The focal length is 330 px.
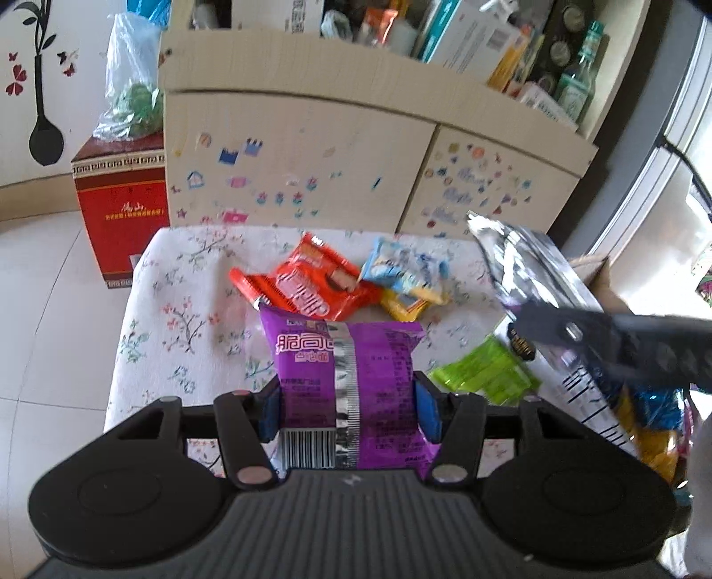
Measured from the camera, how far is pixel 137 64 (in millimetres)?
337

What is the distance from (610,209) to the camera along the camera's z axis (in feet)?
1.316

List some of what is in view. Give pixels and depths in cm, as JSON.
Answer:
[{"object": "purple snack packet", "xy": [347, 382], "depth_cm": 12.5}, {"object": "green packet", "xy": [484, 374], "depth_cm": 25.4}, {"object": "pale blue packet", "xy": [405, 267], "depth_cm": 29.2}, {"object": "red packet", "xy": [307, 290], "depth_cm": 25.2}, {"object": "floral worktop", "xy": [177, 321], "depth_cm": 23.9}]

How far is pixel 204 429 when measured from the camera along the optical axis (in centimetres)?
8.5

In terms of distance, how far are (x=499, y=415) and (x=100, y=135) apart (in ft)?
2.108

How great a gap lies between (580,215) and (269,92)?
518 millimetres

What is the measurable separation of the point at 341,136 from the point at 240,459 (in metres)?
0.295

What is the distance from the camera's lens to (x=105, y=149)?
0.375m

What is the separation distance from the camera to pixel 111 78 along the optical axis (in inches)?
13.36

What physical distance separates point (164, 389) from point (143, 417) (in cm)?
14.3

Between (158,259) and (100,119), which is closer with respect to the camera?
(158,259)

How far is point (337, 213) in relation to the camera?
0.357m

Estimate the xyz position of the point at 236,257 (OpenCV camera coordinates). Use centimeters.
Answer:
(-11.3, -4.0, 30.9)

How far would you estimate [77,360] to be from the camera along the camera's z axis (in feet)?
1.417

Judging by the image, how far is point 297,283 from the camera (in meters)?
0.255

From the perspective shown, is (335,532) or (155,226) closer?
(335,532)

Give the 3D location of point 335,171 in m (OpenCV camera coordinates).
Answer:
(-0.017, -0.128, 0.318)

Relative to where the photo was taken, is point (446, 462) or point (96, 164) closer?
point (446, 462)
